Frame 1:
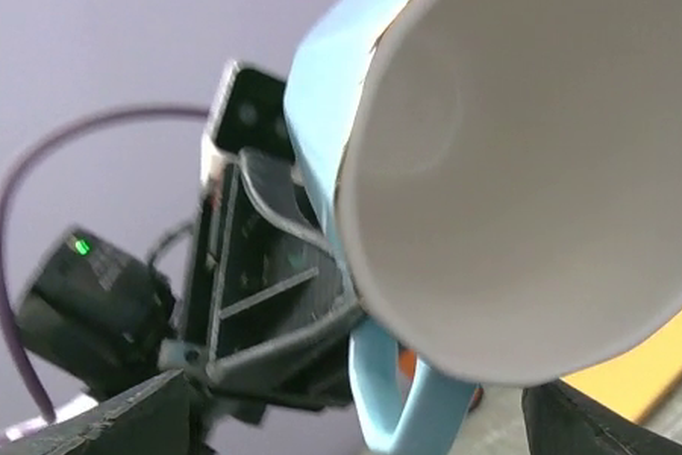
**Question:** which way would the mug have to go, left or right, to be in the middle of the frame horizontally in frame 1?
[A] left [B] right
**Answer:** [A] left

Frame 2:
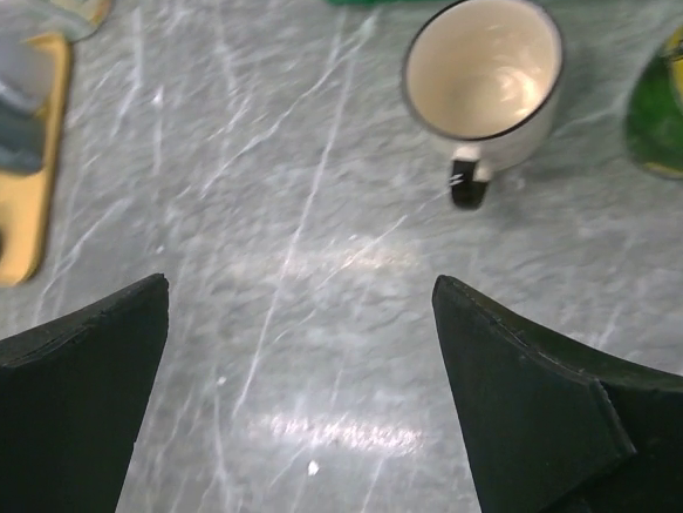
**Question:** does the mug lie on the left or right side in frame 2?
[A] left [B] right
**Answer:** [B] right

